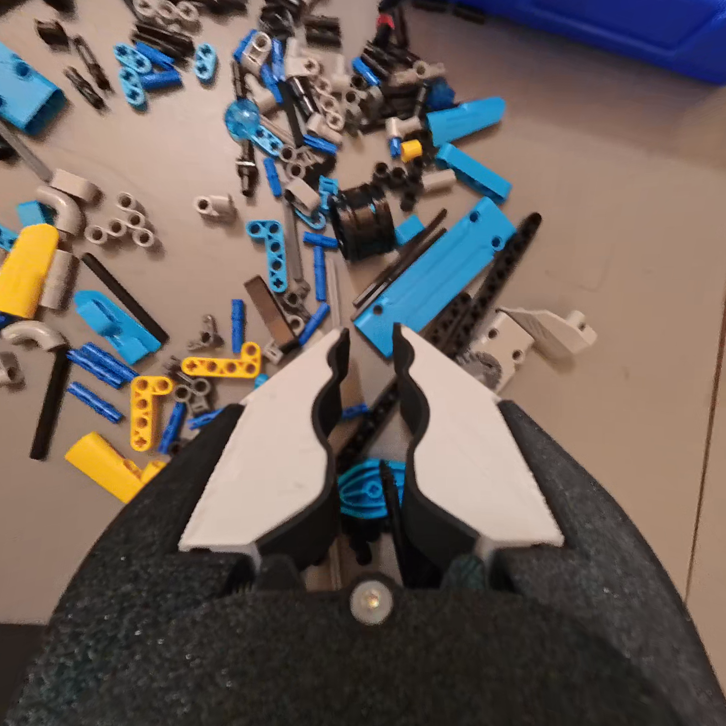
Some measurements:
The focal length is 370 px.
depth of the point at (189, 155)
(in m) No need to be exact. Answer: The point at (189, 155) appears at a camera distance of 0.17 m.
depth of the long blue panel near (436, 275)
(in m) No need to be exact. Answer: The long blue panel near (436, 275) appears at a camera distance of 0.17 m.
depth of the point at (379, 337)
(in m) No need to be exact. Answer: The point at (379, 337) appears at a camera distance of 0.17 m.
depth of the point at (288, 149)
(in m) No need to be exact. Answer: The point at (288, 149) appears at a camera distance of 0.17 m.
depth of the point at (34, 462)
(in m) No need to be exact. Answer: The point at (34, 462) appears at a camera distance of 0.16 m.
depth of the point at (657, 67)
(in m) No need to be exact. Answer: The point at (657, 67) appears at a camera distance of 0.19 m.
